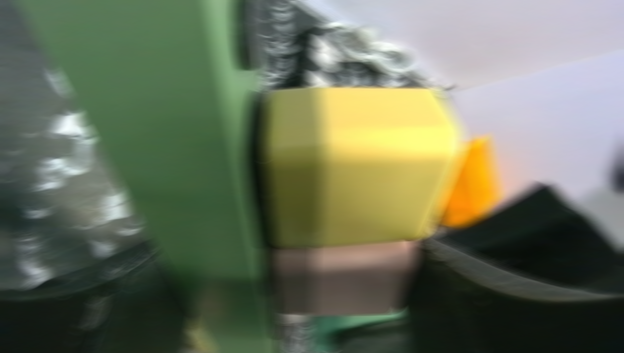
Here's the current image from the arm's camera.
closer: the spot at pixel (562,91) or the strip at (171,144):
The strip at (171,144).
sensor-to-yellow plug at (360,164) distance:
77 millimeters.
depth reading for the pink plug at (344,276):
103 millimeters.
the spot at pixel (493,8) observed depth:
508 millimeters.
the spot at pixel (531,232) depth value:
171 millimeters.
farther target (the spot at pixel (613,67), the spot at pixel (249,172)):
The spot at pixel (613,67).
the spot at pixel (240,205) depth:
78 millimeters.
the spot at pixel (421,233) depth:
100 millimeters.
